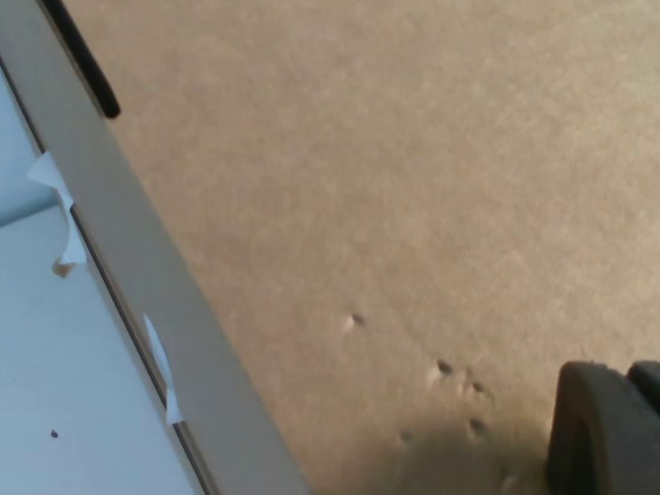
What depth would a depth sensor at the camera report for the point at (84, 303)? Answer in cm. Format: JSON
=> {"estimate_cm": 42.9}
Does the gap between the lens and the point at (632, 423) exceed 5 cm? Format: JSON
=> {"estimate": true}
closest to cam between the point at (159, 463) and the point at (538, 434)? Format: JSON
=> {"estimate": "point at (538, 434)"}
